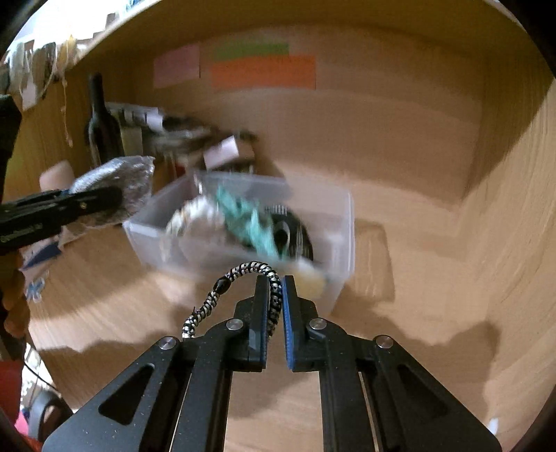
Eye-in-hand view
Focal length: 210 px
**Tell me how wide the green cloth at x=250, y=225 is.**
Roughly 3.6 cm.

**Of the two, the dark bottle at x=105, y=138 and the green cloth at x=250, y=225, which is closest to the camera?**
The green cloth.

